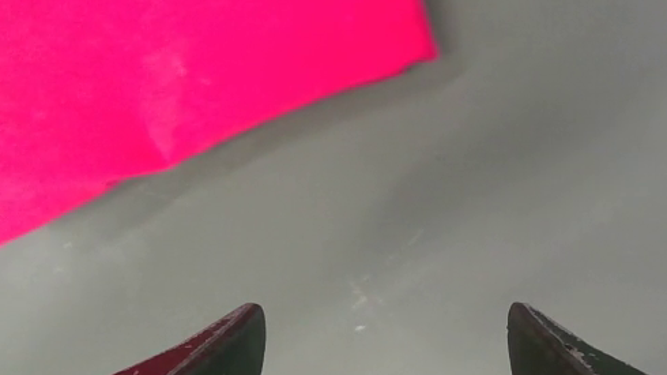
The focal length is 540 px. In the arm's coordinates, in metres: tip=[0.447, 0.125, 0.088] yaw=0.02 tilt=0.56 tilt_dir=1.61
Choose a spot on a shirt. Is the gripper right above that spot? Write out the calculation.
Shirt: at (167, 36)
Where the gripper would land: (389, 240)
Offset right in the image ≈ -0.072 m
Offset up in the image ≈ 0.075 m
Image right, in the arm's axes = (cos(yaw), sin(yaw)) = (cos(0.02), sin(0.02)) = (1.000, 0.020)
Image up, in the arm's axes = (-sin(yaw), cos(yaw)) = (-0.020, 1.000)
Move = offset right × image right + offset up × image up = -0.072 × (1.000, 0.020) + 0.075 × (-0.020, 1.000) = (-0.073, 0.074) m
Target = tip + move = (0.447, 0.125) + (-0.073, 0.074) = (0.374, 0.199) m
Length of the move = √((-0.073)² + 0.074²) = 0.104 m
Lined up (within 0.02 m)? 0.104 ≥ 0.02, so no
